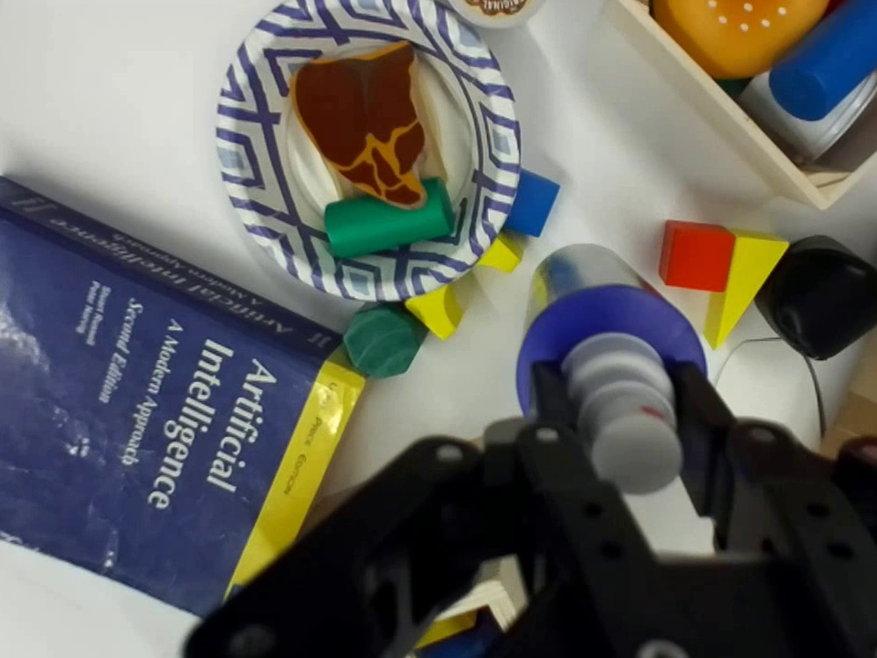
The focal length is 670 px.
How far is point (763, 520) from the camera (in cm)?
10.3
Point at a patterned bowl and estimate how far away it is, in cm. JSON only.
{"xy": [252, 129], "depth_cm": 32.9}
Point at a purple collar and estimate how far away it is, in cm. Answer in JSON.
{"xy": [612, 310], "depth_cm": 17.1}
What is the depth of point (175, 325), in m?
0.348
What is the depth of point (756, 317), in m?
0.367
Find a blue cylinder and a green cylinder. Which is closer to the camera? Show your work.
Blue cylinder: at (850, 54), depth ≈ 26.2 cm
Green cylinder: at (389, 221), depth ≈ 32.6 cm
Depths: 26.2 < 32.6
Answer: blue cylinder
